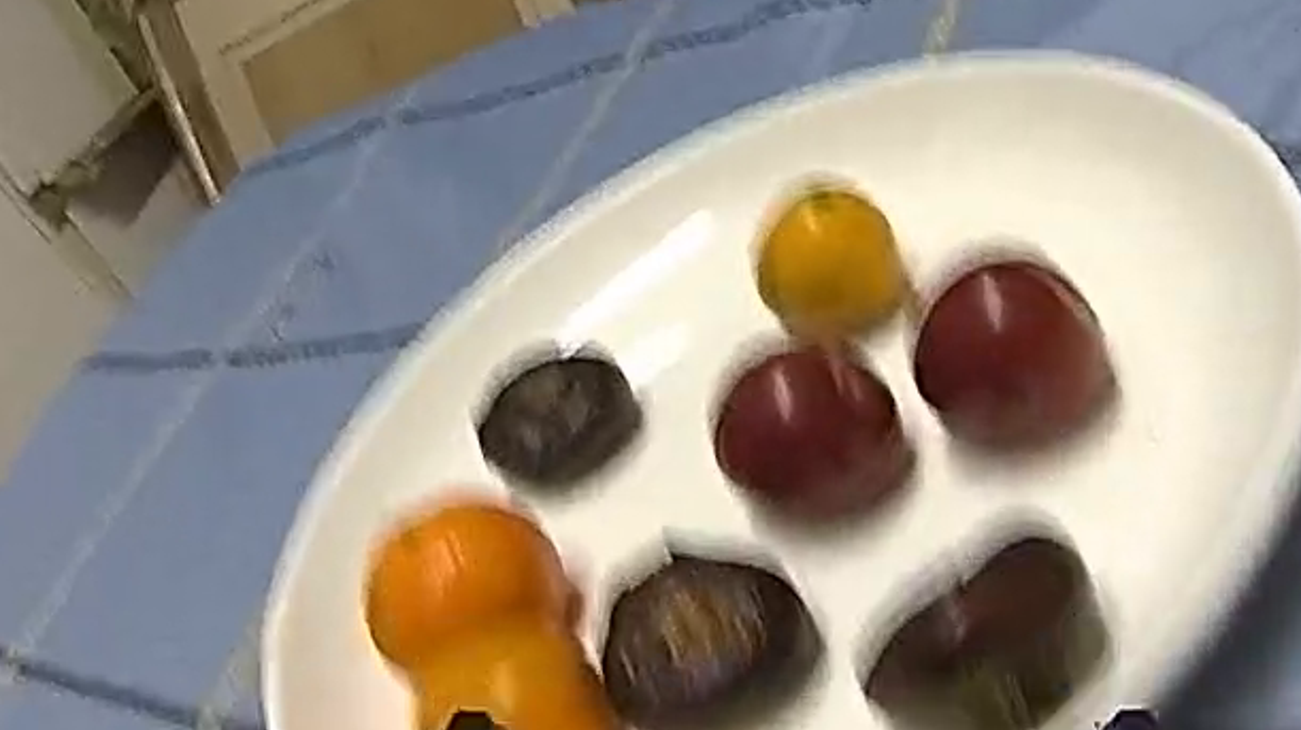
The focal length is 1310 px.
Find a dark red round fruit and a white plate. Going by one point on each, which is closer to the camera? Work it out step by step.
Dark red round fruit: at (1008, 367), depth ≈ 25.4 cm
White plate: at (1114, 175), depth ≈ 30.9 cm
Compare the depths: 25.4 < 30.9
Answer: dark red round fruit
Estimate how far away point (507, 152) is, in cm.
54.2
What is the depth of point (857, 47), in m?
0.466
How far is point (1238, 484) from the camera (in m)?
0.224
